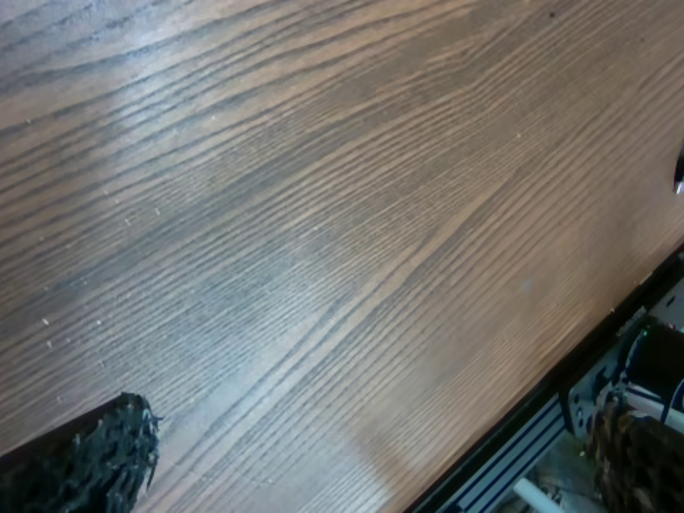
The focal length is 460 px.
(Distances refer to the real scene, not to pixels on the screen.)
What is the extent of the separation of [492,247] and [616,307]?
0.675ft

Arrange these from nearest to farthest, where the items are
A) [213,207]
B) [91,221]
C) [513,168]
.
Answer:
[91,221] → [213,207] → [513,168]

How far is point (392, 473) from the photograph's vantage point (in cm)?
34.6

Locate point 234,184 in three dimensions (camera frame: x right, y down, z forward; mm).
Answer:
(-51, -34, 226)

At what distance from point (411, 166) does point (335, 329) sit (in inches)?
4.24

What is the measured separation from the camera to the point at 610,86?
1.100 feet

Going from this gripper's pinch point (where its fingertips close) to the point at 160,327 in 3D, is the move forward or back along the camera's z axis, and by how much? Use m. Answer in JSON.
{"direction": "forward", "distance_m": 0.135}

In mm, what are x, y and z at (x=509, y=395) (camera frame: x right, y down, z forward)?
(145, 121, 391)

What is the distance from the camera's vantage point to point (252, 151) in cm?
22.5

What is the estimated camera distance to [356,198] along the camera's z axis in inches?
10.25

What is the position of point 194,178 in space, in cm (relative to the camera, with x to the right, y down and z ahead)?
(-6.7, -3.5, 21.7)

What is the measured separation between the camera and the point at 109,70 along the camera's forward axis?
18.9cm

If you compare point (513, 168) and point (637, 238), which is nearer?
point (513, 168)

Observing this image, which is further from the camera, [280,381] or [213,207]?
[280,381]

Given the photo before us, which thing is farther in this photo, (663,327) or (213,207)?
(663,327)

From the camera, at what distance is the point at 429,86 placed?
26.1 centimetres

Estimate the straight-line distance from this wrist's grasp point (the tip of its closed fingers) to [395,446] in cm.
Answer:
26.8

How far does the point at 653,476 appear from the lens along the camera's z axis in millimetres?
74

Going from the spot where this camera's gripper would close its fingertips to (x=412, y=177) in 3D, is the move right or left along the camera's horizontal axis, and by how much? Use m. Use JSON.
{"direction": "right", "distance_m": 0.036}

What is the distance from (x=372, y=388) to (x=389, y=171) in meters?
0.144

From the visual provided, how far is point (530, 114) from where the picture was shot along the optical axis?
305 millimetres

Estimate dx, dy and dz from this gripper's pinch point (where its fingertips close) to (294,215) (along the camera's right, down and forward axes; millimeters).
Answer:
(-31, -55, 150)

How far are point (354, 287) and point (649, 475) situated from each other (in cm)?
20.8

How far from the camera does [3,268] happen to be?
0.193 meters

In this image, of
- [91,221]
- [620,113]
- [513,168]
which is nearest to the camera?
[91,221]

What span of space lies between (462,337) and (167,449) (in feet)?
0.677

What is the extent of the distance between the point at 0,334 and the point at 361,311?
0.174 m
